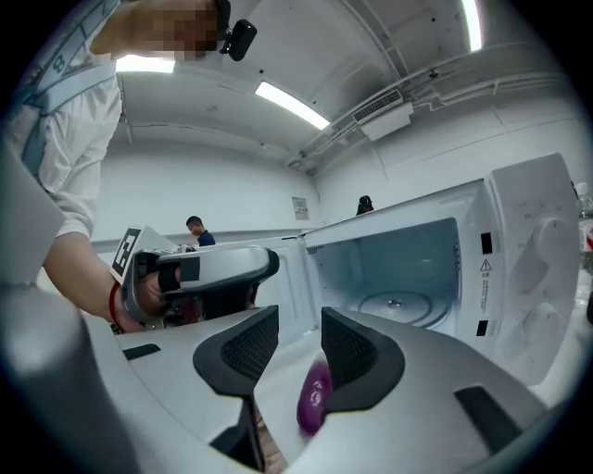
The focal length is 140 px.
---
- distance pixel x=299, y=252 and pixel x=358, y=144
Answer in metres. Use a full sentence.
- In the real scene, pixel x=299, y=252 and pixel x=358, y=144 are separated by 3.33 m, point to point.
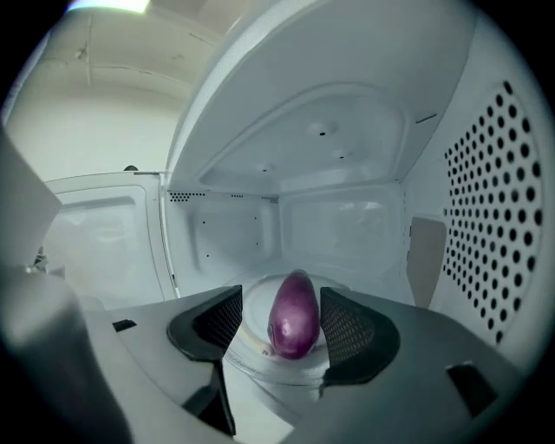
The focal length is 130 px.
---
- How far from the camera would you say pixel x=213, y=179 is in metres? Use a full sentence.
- The depth of pixel x=213, y=179 is 0.18 m.
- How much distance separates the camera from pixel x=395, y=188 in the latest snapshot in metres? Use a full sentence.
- Pixel x=395, y=188 in the latest snapshot is at a depth of 0.18 m.
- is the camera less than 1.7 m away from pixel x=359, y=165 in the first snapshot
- no
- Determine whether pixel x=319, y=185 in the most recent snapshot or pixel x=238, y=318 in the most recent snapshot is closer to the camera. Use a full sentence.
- Measured from the camera, the closer of pixel x=319, y=185 in the most recent snapshot and pixel x=238, y=318 in the most recent snapshot is pixel x=238, y=318 in the most recent snapshot.
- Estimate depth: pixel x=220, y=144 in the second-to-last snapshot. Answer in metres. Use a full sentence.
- The estimated depth of pixel x=220, y=144 in the second-to-last snapshot from the camera is 2.08 m.
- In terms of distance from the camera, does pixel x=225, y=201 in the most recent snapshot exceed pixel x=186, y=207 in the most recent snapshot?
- yes
